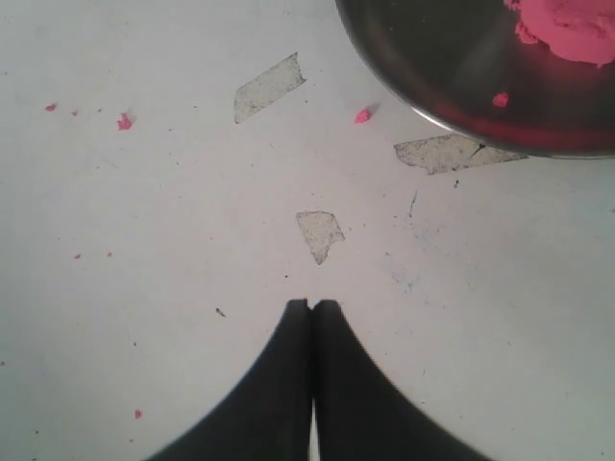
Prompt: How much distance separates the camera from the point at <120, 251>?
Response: 295 millimetres

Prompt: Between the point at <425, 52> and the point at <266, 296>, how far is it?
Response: 163 millimetres

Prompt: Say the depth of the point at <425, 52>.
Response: 266 millimetres

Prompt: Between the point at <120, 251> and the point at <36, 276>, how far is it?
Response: 60 millimetres

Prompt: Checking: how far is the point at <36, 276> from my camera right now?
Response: 305 millimetres

